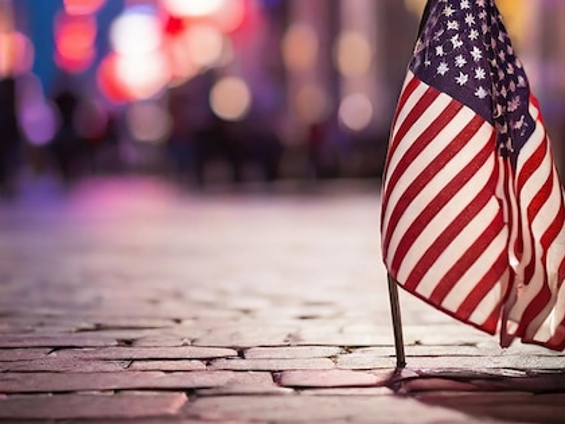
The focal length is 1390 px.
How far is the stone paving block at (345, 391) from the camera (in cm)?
375.0
